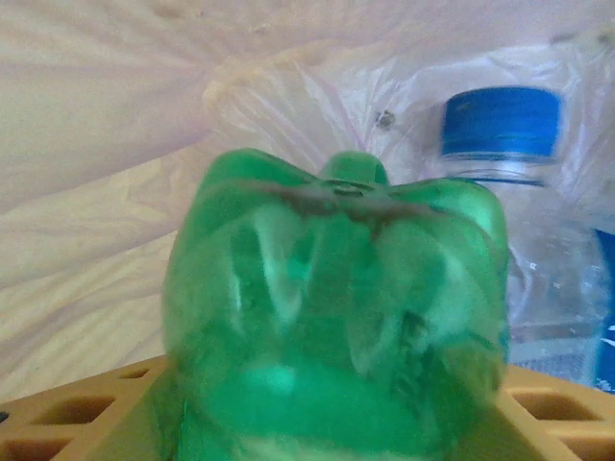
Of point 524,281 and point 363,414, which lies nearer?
point 363,414

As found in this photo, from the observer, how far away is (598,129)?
0.476ft

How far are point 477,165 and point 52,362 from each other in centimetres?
20.4

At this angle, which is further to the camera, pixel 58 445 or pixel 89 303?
pixel 89 303

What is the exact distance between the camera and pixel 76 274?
0.164m

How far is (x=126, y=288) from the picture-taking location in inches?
6.53

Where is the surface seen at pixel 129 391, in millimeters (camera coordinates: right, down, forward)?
(-33, 31, 72)

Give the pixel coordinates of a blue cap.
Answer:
(500,119)

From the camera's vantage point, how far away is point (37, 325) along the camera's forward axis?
167mm

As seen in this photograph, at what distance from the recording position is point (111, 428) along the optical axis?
2.39 inches

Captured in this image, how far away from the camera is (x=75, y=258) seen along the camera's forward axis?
0.162 metres

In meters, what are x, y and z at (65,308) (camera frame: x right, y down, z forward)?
(-0.106, 0.035, 0.167)

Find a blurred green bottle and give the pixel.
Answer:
(336, 318)

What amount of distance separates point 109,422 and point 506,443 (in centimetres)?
6.6

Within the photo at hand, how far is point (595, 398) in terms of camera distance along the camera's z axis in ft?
0.217

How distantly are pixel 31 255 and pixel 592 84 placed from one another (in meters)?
0.235

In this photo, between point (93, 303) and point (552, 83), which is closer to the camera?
point (552, 83)

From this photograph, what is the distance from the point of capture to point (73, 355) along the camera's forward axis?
0.568 feet

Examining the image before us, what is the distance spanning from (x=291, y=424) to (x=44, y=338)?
0.159 metres
